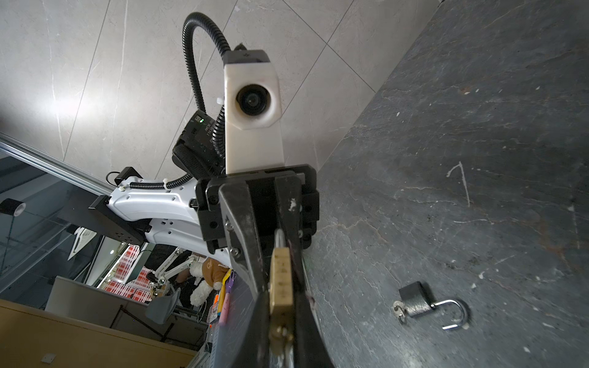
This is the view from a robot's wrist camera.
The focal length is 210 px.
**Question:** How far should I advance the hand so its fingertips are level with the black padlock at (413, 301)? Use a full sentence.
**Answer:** The black padlock at (413, 301) lies ahead of the gripper tips, along the gripper axis, by 10.1 centimetres.

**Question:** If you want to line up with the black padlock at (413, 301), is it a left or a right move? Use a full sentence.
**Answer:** Relative to the gripper, the black padlock at (413, 301) is on the right.

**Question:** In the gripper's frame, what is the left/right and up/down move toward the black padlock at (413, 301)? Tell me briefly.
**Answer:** Shift 16.4 centimetres to the right and 14.6 centimetres down.

